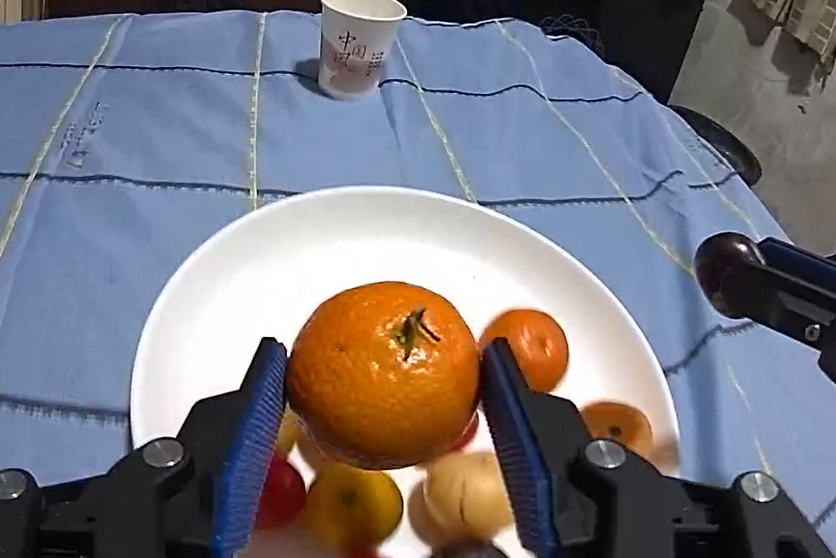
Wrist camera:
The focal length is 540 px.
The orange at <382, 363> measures 4.0cm across.
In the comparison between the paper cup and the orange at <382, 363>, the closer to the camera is the orange.
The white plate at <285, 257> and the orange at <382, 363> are 17.9cm apart.
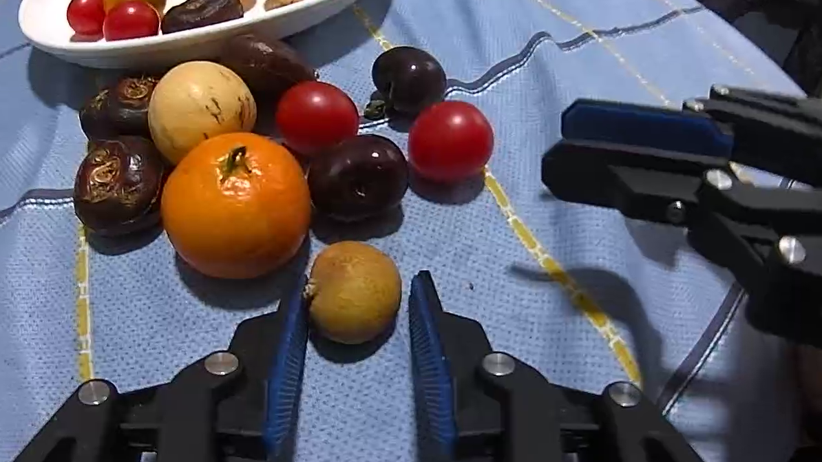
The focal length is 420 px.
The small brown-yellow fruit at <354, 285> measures 2.5cm across.
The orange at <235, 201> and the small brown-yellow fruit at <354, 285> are 3.8cm apart.
